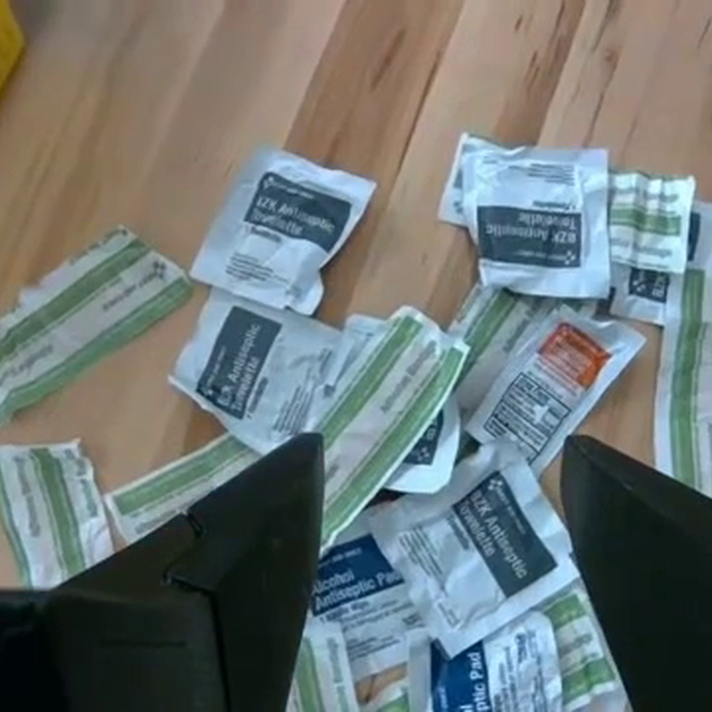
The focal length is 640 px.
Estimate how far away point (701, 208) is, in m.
0.226
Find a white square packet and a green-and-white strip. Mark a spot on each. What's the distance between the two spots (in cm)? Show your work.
White square packet: pixel (287, 220), depth ≈ 22.9 cm
Green-and-white strip: pixel (93, 305), depth ≈ 22.6 cm
Difference across the image ≈ 7.5 cm
Depth difference = 22.9 - 22.6 = 0.3 cm
Straight-line distance = √(difference across the image² + depth difference²) = √(7.5² + 0.3²) = 7.5 cm
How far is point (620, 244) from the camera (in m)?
0.222
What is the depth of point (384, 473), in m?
0.206
